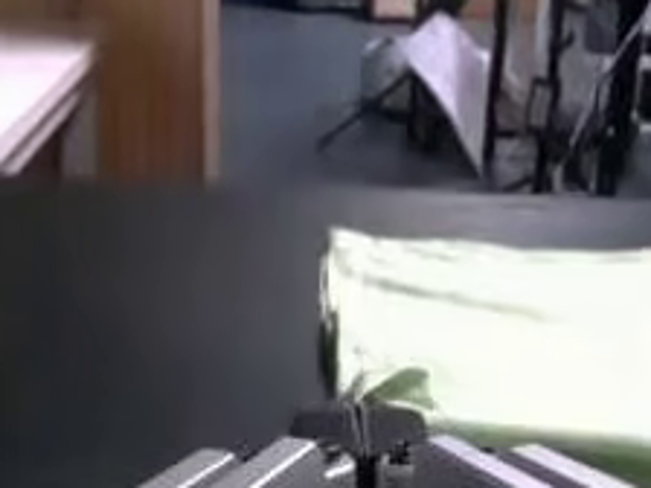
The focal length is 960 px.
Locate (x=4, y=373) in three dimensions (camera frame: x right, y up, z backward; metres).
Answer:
(-0.123, -0.049, -0.365)

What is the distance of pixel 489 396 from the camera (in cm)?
34.9

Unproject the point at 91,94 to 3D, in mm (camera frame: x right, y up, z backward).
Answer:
(-275, 176, -1111)

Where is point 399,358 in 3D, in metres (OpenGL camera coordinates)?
(0.029, -0.044, -0.378)

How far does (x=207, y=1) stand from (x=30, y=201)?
47.9 cm

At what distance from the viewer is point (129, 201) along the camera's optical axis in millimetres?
537

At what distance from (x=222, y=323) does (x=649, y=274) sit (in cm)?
21.0

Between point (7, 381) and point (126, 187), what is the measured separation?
0.218m

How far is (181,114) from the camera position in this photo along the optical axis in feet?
3.405

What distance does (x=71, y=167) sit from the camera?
45.23 inches

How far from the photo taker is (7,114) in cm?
73.4

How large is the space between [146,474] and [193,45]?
0.735 metres

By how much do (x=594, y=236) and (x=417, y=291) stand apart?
137 millimetres

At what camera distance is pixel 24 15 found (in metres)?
1.342

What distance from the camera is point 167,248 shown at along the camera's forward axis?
48.4cm

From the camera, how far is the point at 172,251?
481 millimetres

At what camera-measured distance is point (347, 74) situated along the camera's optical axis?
4638 mm

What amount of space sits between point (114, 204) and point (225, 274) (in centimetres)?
10.8
